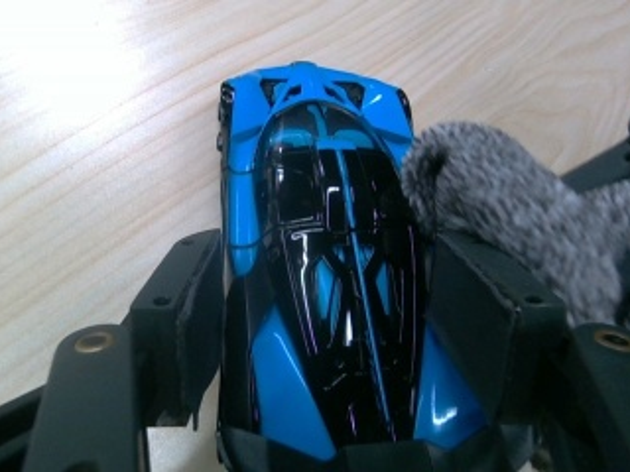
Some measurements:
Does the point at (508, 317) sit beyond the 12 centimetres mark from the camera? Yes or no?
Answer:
No.
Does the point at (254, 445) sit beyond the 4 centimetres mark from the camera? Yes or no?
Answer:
Yes.
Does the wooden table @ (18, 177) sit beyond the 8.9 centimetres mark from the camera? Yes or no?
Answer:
Yes.
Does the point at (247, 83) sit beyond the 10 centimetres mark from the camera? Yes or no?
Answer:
Yes.
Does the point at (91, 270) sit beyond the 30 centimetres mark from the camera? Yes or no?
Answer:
No.
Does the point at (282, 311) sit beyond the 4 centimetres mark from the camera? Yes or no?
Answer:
Yes.
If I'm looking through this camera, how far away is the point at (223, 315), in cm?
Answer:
9.2 centimetres.
